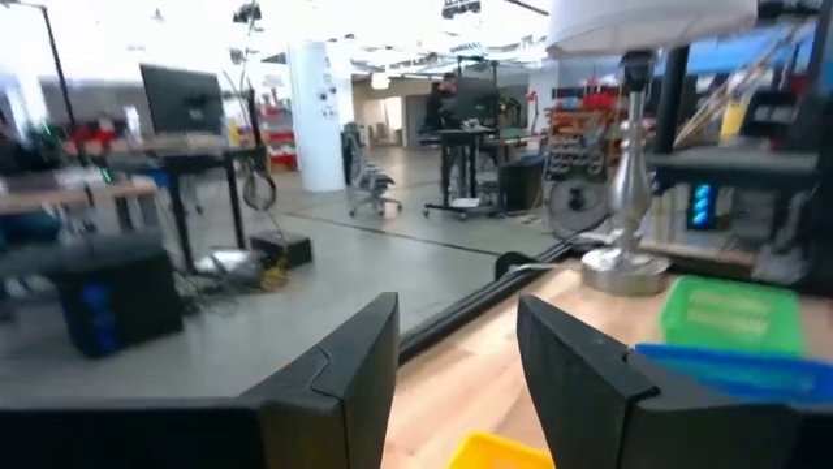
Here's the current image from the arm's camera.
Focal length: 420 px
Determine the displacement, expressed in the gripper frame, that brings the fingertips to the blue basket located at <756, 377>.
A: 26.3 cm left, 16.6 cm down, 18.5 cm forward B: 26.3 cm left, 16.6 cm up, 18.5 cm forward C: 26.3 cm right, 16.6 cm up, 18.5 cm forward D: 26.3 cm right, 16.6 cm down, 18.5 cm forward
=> D
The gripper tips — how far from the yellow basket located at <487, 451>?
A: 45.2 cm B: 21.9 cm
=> B
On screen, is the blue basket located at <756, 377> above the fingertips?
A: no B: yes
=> A
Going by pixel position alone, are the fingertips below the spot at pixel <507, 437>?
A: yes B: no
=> B
